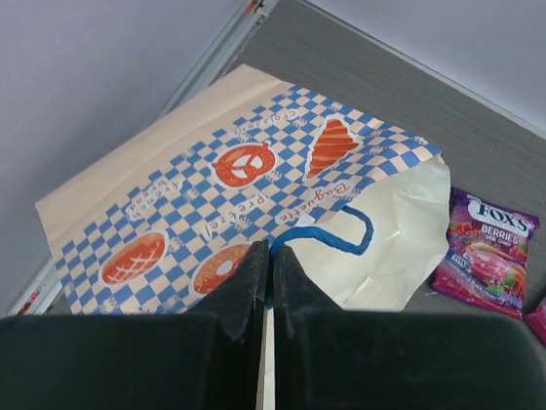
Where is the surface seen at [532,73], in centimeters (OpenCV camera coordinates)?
(38.9, -19.6, 56.7)

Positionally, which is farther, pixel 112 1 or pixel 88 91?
pixel 88 91

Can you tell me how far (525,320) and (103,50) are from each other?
0.64m

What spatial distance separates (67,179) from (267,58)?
1.141 ft

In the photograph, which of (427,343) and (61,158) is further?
(61,158)

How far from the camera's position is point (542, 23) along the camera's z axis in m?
0.50

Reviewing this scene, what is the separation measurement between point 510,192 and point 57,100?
2.058 ft

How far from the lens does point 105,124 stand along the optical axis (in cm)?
48.2

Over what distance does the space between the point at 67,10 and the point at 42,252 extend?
0.32 meters

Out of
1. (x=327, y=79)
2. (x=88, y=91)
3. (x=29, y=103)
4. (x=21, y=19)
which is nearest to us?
(x=21, y=19)

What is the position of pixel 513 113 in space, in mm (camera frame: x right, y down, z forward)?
(403, -153, 635)

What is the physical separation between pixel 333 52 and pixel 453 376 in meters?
0.66

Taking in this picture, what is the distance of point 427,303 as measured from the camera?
525 millimetres

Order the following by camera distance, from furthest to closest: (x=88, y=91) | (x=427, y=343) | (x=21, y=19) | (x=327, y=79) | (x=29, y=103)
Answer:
(x=327, y=79) > (x=88, y=91) > (x=29, y=103) > (x=21, y=19) > (x=427, y=343)

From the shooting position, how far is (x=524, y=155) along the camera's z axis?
2.005 feet

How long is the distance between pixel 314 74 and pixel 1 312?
1.822 feet

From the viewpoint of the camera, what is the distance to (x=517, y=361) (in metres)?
0.03

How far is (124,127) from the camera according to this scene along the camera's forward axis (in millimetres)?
528

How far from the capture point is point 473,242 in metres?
0.54

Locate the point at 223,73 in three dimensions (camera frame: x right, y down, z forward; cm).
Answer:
(-7.7, -20.4, 59.7)

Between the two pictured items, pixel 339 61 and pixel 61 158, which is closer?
pixel 61 158

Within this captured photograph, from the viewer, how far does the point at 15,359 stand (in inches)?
1.25

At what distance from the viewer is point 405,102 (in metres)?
0.61
